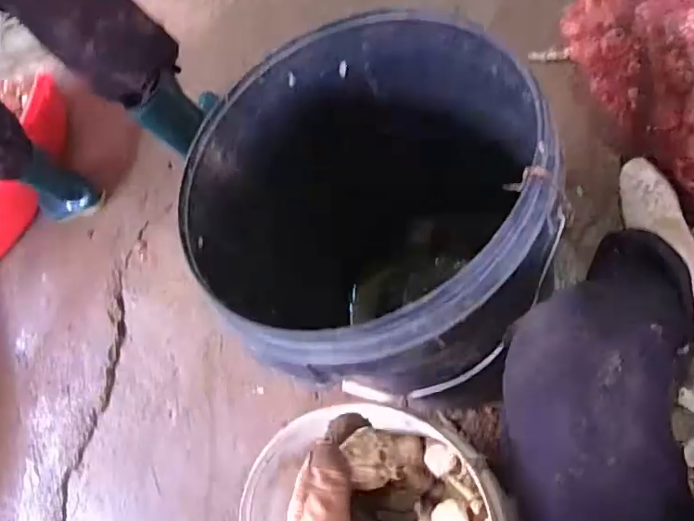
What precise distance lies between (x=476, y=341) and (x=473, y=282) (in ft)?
0.461

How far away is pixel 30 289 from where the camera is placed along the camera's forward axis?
1256 mm

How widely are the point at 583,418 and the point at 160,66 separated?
0.860 metres

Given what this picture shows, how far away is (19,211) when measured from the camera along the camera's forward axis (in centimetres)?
125.1

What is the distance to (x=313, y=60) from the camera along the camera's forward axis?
63.4 centimetres

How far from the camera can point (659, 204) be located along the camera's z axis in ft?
2.269

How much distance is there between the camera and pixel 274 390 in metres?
0.914

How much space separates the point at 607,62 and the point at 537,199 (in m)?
0.461

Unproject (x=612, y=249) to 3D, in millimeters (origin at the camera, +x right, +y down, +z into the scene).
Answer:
(268, -10, 540)

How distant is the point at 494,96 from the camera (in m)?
0.585

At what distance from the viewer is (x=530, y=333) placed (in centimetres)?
38.1

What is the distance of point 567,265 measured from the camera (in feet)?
2.704

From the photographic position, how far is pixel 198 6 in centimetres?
146.9

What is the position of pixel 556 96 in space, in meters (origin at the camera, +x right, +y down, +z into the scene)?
(0.354, -0.286, 0.918)

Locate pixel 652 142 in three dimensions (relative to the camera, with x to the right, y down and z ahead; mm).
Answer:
(411, -162, 692)
